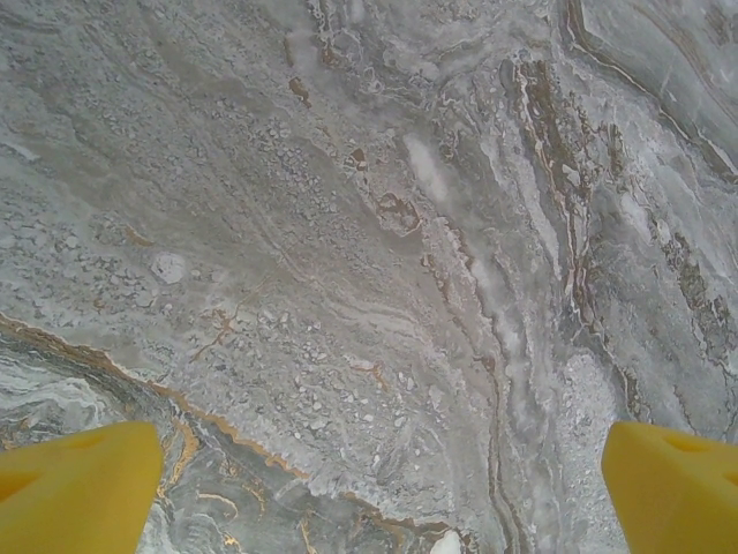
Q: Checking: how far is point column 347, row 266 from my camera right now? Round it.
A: Maybe 19 centimetres.
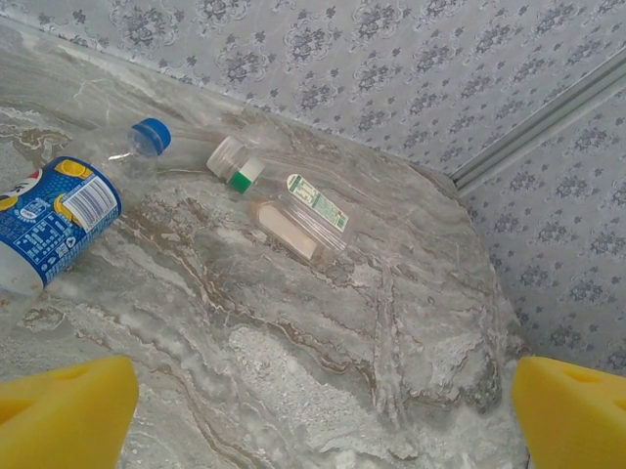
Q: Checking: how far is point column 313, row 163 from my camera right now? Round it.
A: Maybe 53 centimetres.
